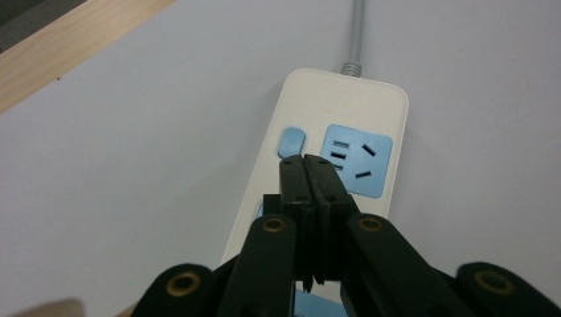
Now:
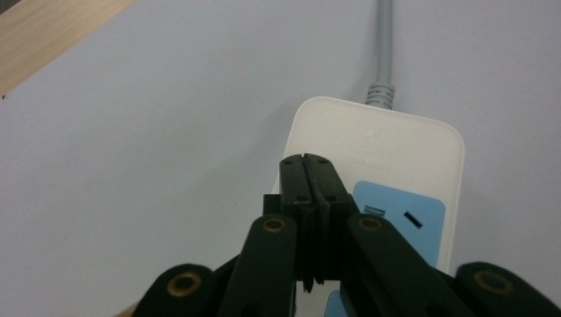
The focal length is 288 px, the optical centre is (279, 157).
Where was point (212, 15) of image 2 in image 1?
[225, 17]
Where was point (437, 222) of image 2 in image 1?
[386, 152]
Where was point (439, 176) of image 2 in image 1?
[389, 121]
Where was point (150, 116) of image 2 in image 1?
[173, 92]
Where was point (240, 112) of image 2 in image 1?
[244, 88]
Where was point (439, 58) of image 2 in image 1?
[401, 49]
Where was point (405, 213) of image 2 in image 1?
[363, 146]
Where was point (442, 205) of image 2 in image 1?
[390, 140]
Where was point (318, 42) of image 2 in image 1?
[307, 38]
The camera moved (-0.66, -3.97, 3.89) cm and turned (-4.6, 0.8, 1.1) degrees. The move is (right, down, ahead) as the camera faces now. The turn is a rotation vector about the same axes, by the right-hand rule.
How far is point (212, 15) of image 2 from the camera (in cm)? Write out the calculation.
Same point in image 1: (225, 17)
Lens distortion: small
Corrected for the turn = (225, 17) rotated by (4.6, -0.8, -1.1) degrees = (215, -12)
Shift in y = -12 - 15 = -27 px
Pixels from centre = -12 - 157 = -169 px
Depth = (focal length * move down - pixels from centre * move ahead) / shift = (288 * (-3.97) - (-169) * 3.89) / (-27) = (-1143.36 - (-657.41)) / (-27) = -485.95 / (-27) = 18.0 cm
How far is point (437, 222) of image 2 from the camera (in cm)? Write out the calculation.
Same point in image 1: (386, 152)
Lens distortion: small
Corrected for the turn = (386, 152) rotated by (4.6, -0.8, -1.1) degrees = (382, 127)
Shift in y = 127 - 222 = -95 px
Pixels from centre = 127 - 157 = -30 px
Depth = (focal length * move down - pixels from centre * move ahead) / shift = (288 * (-3.97) - (-30) * 3.89) / (-95) = (-1143.36 - (-116.7)) / (-95) = -1026.66 / (-95) = 10.8 cm
